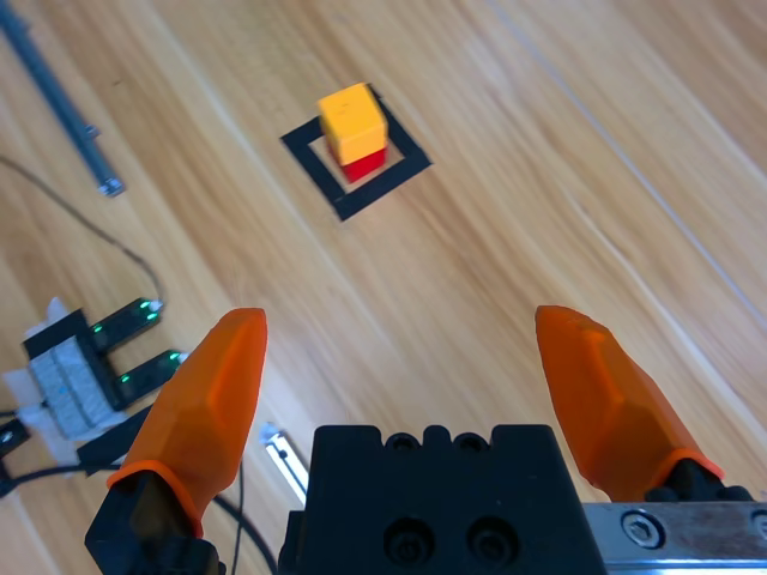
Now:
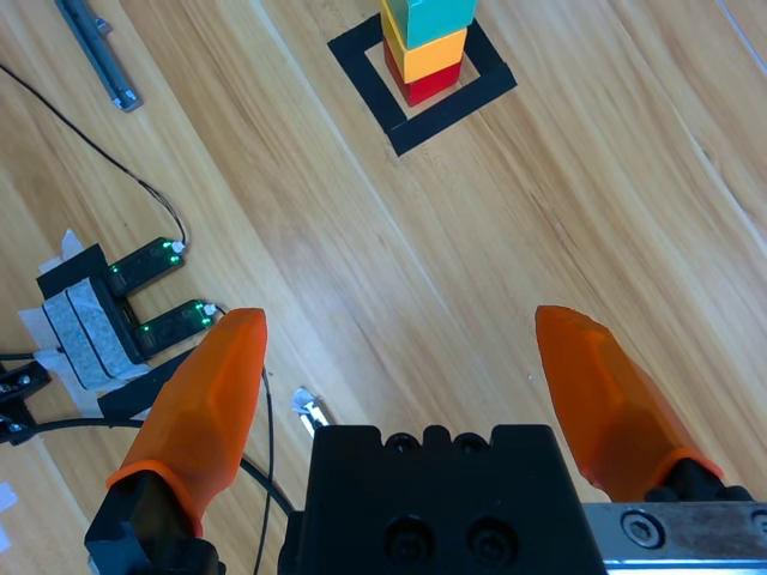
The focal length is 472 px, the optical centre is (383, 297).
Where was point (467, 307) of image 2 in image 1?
[407, 342]
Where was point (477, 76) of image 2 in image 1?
[401, 158]
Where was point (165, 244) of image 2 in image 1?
[144, 304]
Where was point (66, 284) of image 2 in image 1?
[51, 345]
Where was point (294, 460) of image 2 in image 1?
[262, 491]
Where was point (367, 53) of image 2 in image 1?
[310, 144]
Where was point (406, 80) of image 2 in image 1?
[343, 164]
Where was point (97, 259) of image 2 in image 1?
[80, 321]
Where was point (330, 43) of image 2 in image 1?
[282, 138]
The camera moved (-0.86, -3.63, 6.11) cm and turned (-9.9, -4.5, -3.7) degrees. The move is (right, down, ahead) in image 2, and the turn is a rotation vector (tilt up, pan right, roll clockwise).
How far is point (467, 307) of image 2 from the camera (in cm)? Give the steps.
Same point in image 1: (407, 342)
Lens distortion: small
Corrected for the turn = (407, 342) rotated by (9.9, 4.5, 3.7) degrees = (444, 263)
Disparity in y = 263 − 307 = -44 px
Pixels from centre = 263 − 297 = -34 px
Depth = (focal length × move down − pixels from centre × move ahead) ÷ disparity = (472 × (-3.63) − (-34) × 6.11) ÷ (-44) = (-1713.36 − (-207.74)) ÷ (-44) = -1505.62 ÷ (-44) = 34.2 cm
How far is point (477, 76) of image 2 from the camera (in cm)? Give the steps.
Same point in image 1: (401, 158)
Lens distortion: small
Corrected for the turn = (401, 158) rotated by (9.9, 4.5, 3.7) degrees = (453, 65)
Disparity in x = 453 − 477 = -24 px
Pixels from centre = 453 − 383 = 70 px
Depth = (focal length × move right − pixels from centre × move ahead) ÷ disparity = (472 × (-0.86) − 70 × 6.11) ÷ (-24) = (-405.92 − 427.7) ÷ (-24) = -833.62 ÷ (-24) = 34.7 cm
